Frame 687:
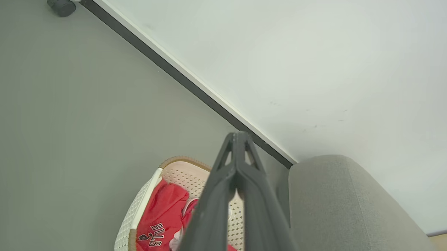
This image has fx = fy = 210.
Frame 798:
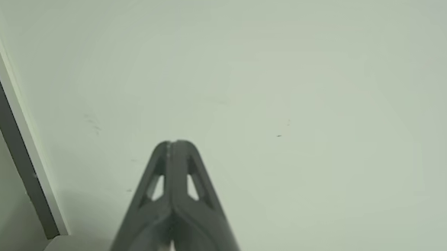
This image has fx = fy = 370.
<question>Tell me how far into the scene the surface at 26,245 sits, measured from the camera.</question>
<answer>Roughly 789 mm.</answer>
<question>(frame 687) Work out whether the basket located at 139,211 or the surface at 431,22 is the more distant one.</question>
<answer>The surface at 431,22.</answer>
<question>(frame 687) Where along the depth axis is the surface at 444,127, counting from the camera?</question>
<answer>Roughly 684 mm.</answer>
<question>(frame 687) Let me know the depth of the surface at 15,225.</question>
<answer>Roughly 323 mm.</answer>
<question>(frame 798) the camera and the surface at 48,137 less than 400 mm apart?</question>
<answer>No.</answer>
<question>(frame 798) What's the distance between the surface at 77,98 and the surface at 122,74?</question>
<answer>Roughly 103 mm.</answer>
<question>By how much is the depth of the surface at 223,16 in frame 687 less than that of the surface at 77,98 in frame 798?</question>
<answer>88 mm.</answer>
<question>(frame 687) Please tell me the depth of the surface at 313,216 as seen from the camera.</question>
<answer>Roughly 612 mm.</answer>
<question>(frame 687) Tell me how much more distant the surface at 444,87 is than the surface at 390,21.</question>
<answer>Roughly 77 mm.</answer>
